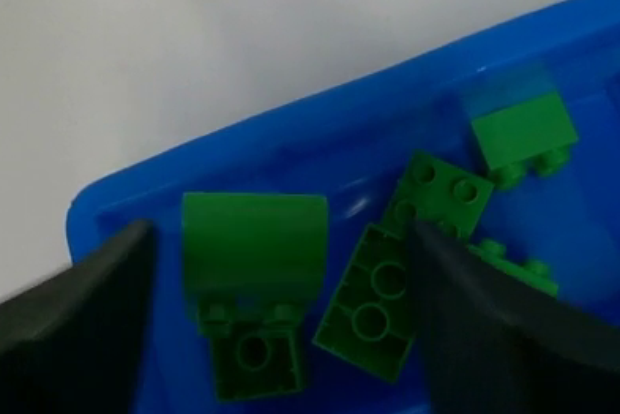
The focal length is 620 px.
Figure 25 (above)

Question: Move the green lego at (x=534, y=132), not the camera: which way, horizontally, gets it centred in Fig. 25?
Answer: left

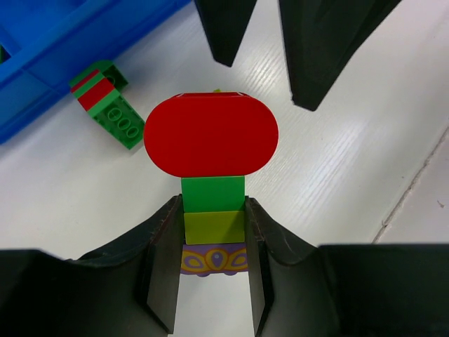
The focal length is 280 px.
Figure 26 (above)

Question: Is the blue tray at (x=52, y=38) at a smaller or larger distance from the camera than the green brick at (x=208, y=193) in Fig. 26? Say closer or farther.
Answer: farther

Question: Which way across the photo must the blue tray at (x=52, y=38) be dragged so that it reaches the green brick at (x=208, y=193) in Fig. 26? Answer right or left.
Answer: right

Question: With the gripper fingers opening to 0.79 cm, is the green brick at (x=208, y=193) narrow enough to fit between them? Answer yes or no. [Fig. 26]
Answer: no

